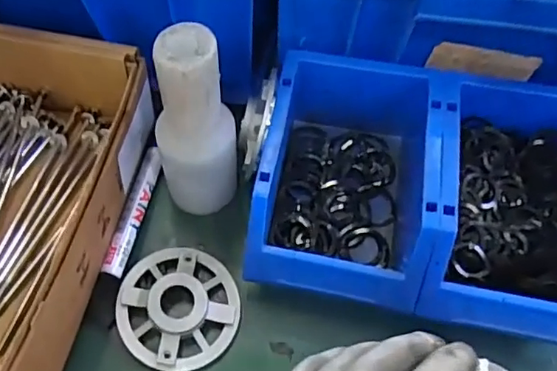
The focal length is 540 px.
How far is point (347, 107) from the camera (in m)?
0.325
